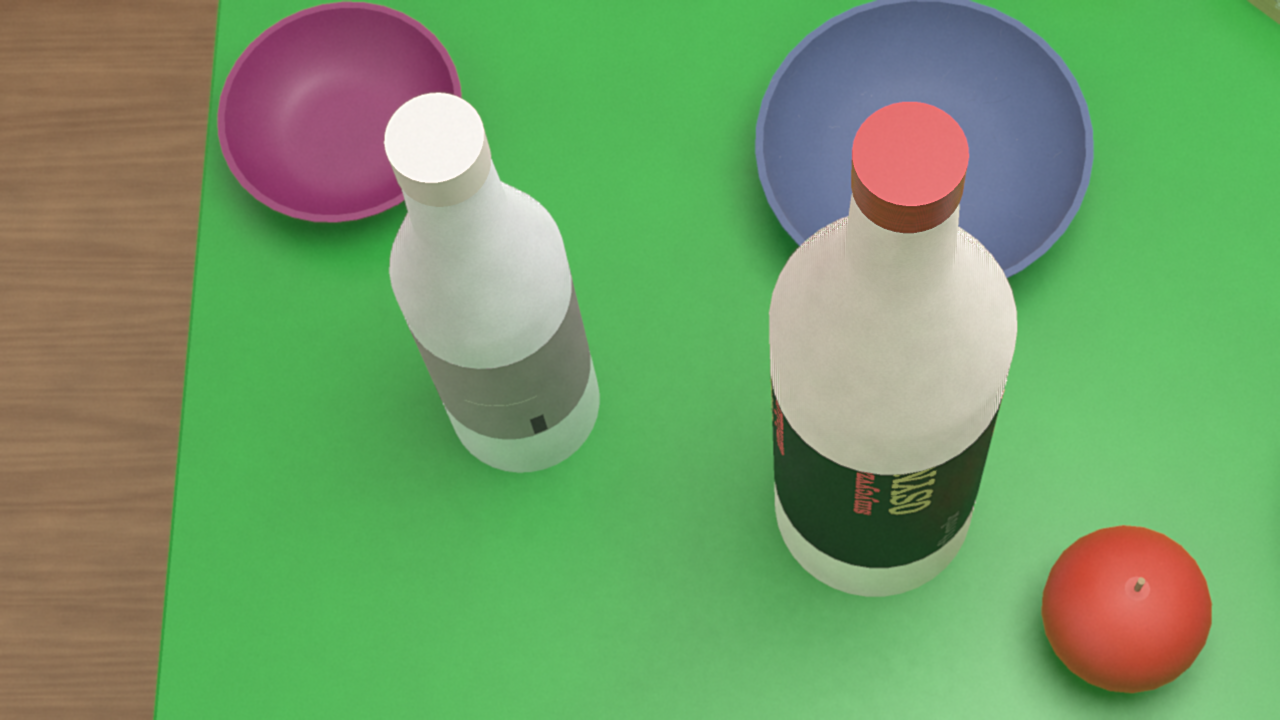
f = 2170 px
How distant is the bowl at pixel x=327, y=107 from the bottle at pixel x=487, y=293? In centimeters, please. Answer: around 23.7cm
How distant is point x=135, y=410 from point x=335, y=571? In centimeters, please. Answer: around 102.3cm
How distant is point x=885, y=609 from point x=33, y=410? In centimeters, please. Answer: around 117.1cm
How distant is point x=2, y=668 from point x=1013, y=140? In centimeters, please. Answer: around 114.1cm
what is distance of the bowl at pixel x=327, y=107 to the camera
In centimeters, please. Answer: around 91.5cm
Please tell me the depth of point x=953, y=167 as seen from the camera. In centimeters, please. Answer: around 55.9cm
Is it the case that point x=1013, y=140 is closer to the camera than the bottle at pixel x=487, y=293? True or false? Answer: false
